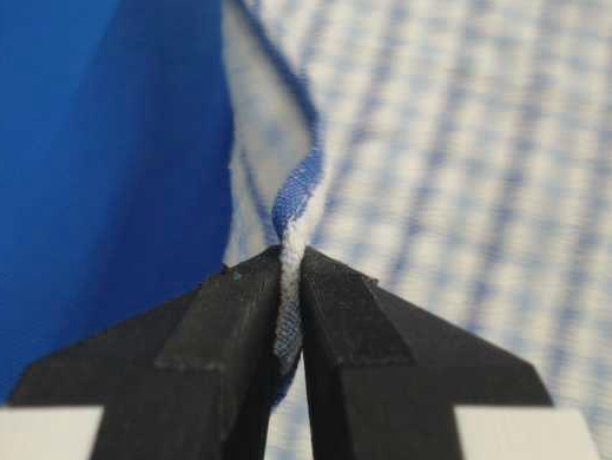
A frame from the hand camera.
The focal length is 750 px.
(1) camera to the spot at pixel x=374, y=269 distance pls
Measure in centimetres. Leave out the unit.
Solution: 22.2
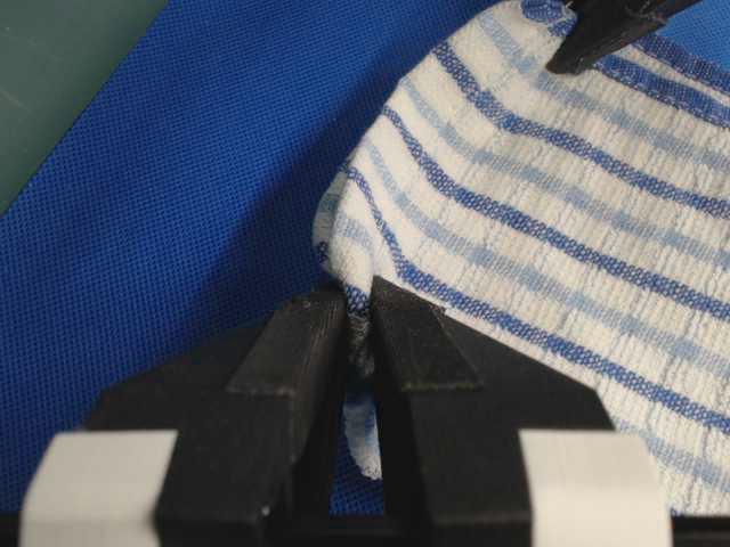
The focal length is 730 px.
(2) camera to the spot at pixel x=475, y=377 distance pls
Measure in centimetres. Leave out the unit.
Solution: 9.8
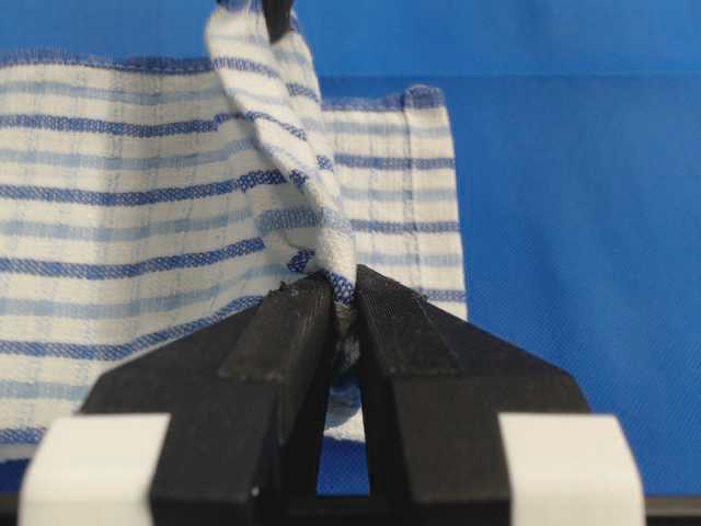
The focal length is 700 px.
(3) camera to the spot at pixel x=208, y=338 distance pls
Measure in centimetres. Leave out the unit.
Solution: 10.1
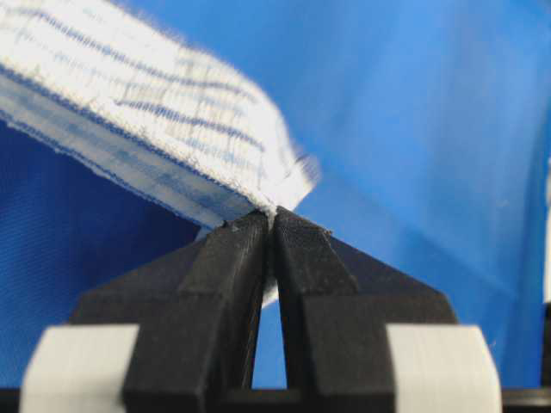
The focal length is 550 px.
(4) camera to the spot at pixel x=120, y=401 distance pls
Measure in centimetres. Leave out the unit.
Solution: 6.6
